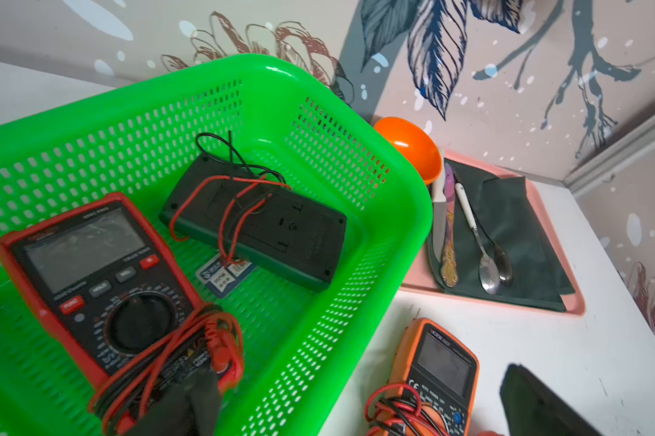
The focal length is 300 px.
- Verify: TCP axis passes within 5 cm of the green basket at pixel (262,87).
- Nope.
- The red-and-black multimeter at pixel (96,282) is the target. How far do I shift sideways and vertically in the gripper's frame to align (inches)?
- Left: 7.1 in, down: 1.8 in.
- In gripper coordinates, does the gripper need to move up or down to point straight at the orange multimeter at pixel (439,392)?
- Down.
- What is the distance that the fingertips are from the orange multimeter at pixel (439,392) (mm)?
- 226 mm.
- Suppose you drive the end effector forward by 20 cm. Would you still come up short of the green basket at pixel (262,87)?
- Yep.
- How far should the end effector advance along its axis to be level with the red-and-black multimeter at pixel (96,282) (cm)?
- 9.9 cm.
